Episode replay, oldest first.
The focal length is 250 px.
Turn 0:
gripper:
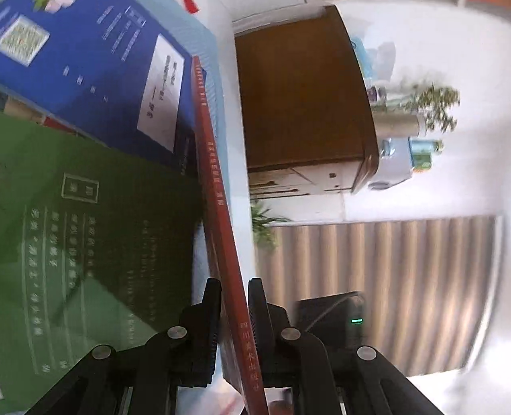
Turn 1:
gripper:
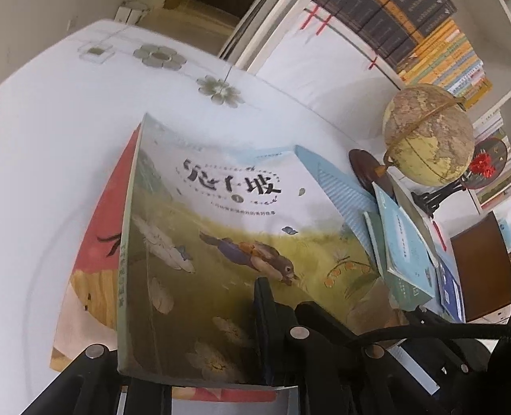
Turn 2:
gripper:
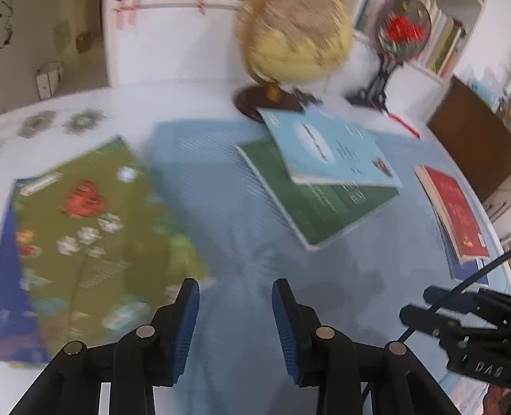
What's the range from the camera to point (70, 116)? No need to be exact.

33 centimetres

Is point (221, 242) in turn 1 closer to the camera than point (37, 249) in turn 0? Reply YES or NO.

NO

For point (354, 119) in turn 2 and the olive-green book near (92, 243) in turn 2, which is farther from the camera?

Point (354, 119) in turn 2

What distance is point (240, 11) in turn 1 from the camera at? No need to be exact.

311 centimetres

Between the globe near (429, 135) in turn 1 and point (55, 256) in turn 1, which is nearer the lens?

Point (55, 256) in turn 1

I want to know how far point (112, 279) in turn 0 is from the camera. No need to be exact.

13 centimetres

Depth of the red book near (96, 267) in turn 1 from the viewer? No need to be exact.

13 centimetres

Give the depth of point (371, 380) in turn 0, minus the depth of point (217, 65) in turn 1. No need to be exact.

-33 centimetres

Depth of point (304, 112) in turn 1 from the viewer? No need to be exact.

45 centimetres

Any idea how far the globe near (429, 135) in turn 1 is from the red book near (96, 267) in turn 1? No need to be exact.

43 centimetres

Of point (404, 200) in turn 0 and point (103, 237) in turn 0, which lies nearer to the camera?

Point (103, 237) in turn 0

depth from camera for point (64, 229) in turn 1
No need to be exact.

14 centimetres

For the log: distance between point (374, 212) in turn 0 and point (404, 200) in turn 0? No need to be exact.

24 centimetres

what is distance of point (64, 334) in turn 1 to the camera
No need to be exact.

10 centimetres

